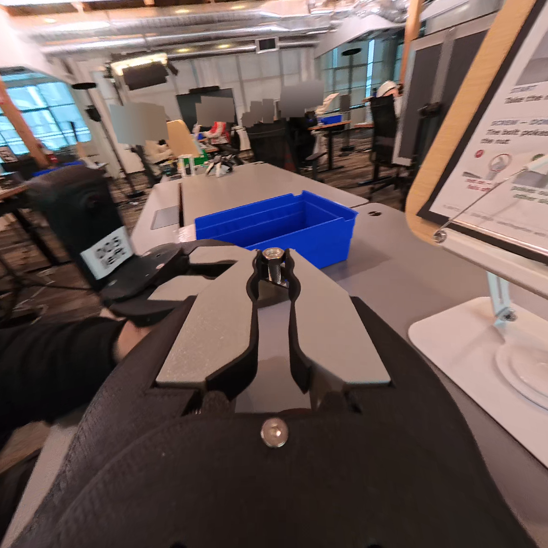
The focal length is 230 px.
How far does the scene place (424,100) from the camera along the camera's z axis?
24.82 inches

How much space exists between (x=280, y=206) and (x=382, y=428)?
0.56m

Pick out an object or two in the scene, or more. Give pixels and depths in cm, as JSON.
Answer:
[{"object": "tabletop", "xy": [400, 275], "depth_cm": 41.5}]

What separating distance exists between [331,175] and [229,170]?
314.6 centimetres

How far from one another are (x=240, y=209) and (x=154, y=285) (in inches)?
15.71

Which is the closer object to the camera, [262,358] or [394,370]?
[394,370]

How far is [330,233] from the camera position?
1.365ft

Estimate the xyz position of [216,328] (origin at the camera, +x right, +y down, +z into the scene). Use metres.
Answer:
(-0.020, 0.019, 0.079)

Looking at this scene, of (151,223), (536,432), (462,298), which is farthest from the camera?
(151,223)

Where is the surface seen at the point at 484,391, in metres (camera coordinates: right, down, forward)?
(0.219, 0.122, 0.238)

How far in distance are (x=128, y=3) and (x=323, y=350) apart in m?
6.60

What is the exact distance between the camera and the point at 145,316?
0.15 metres

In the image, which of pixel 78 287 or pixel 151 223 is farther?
pixel 78 287

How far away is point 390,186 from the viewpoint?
10.176 feet

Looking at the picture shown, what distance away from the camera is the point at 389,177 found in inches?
130.44

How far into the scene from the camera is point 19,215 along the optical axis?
2.10 meters

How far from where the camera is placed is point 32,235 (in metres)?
2.24

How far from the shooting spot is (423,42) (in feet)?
1.95
